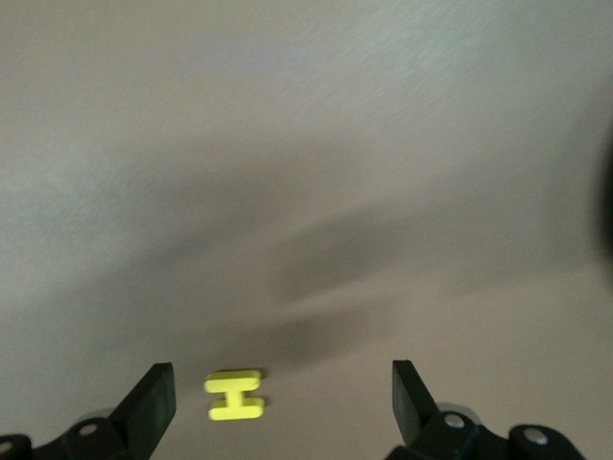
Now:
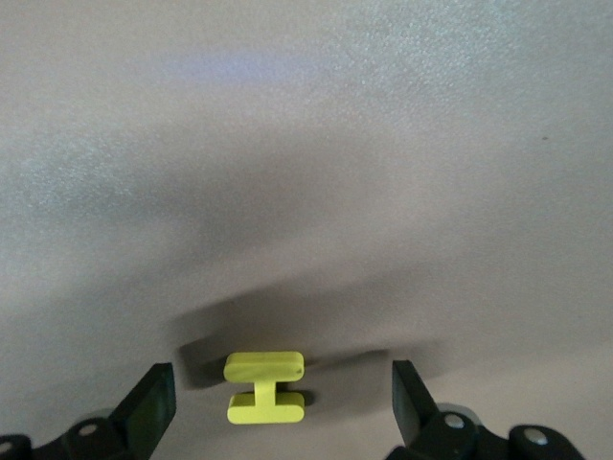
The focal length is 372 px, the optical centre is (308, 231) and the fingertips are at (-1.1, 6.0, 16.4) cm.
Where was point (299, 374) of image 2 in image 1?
[256, 385]
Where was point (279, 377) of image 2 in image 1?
[242, 388]
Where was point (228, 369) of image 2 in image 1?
[207, 384]
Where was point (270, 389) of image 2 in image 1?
[238, 396]
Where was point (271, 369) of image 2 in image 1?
[236, 383]
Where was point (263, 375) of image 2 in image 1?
[232, 387]
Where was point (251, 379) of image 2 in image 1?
[224, 390]
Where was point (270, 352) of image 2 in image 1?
[237, 370]
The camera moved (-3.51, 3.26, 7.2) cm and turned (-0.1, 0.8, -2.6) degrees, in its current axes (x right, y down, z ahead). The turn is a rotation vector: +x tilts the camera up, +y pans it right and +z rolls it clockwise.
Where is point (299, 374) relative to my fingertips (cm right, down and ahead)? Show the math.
In image 1: (256, 385)
Lens distortion: small
Corrected for the turn = (256, 385) rotated by (0.1, -0.8, 2.6) degrees = (244, 382)
Shift in x = 244 − 299 = -55 px
Pixels from centre = 244 − 308 = -64 px
Depth = (focal length × move right − pixels from centre × move ahead) ÷ shift = (372 × (-3.51) − (-64) × 7.2) ÷ (-55) = (-1305.72 − (-460.8)) ÷ (-55) = -844.92 ÷ (-55) = 15.4 cm
Right of the camera = (x − centre x) × depth ÷ focal length = (299 − 308) × 15.4 ÷ 372 = -0.4 cm
Down from the camera = (y − centre y) × depth ÷ focal length = (374 − 231) × 15.4 ÷ 372 = 5.9 cm
From the fingertips = (right, down, depth) − fingertips = (-0.4, 5.9, 15.4) − (-1.1, 6.0, 16.4) = (0.7, -0.1, -1.0) cm
Between the fingers? yes
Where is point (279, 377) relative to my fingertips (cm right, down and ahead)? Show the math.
In image 1: (242, 388)
Lens distortion: small
Corrected for the turn = (242, 388) rotated by (0.1, -0.8, 2.6) degrees = (230, 384)
Shift in x = 230 − 279 = -49 px
Pixels from centre = 230 − 308 = -78 px
Depth = (focal length × move right − pixels from centre × move ahead) ÷ shift = (372 × (-3.51) − (-78) × 7.2) ÷ (-49) = (-1305.72 − (-561.6)) ÷ (-49) = -744.12 ÷ (-49) = 15.2 cm
Right of the camera = (x − centre x) × depth ÷ focal length = (279 − 308) × 15.2 ÷ 372 = -1.2 cm
Down from the camera = (y − centre y) × depth ÷ focal length = (377 − 231) × 15.2 ÷ 372 = 6.0 cm
From the fingertips = (right, down, depth) − fingertips = (-1.2, 6.0, 15.2) − (-1.1, 6.0, 16.4) = (-0.1, 0.0, -1.2) cm
Between the fingers? yes
